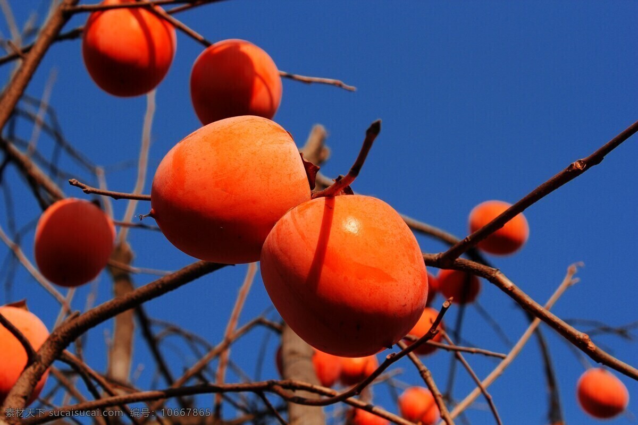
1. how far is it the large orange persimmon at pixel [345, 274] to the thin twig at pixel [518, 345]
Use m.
~0.329 m
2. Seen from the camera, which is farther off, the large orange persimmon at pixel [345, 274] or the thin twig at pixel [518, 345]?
The thin twig
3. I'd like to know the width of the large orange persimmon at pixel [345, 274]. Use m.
~0.068 m
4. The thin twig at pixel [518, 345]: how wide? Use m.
~0.005 m
